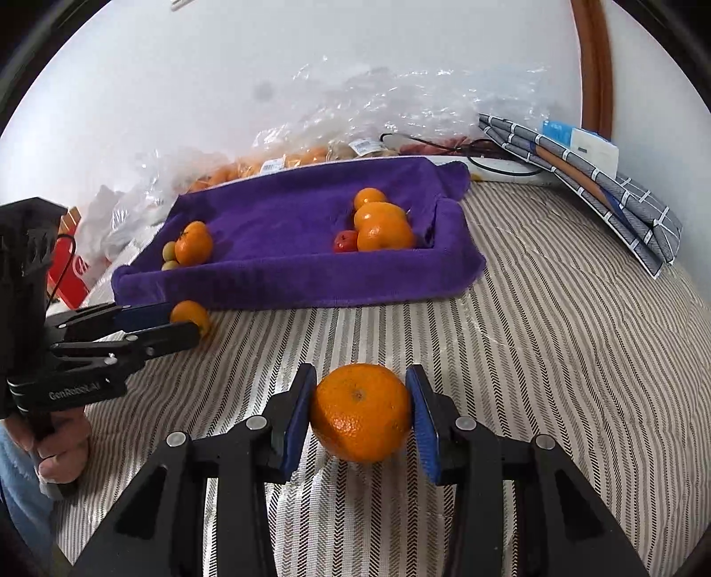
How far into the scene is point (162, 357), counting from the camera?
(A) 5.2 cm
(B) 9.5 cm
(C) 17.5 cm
(C) 17.5 cm
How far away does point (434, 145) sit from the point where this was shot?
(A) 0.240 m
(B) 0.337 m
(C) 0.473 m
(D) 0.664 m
(B) 0.337 m
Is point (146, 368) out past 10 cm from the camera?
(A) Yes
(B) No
(A) Yes
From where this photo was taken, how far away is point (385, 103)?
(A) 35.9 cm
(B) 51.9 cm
(A) 35.9 cm
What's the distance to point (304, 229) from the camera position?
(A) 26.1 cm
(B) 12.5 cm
(A) 26.1 cm
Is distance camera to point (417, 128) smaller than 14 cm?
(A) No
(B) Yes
(A) No
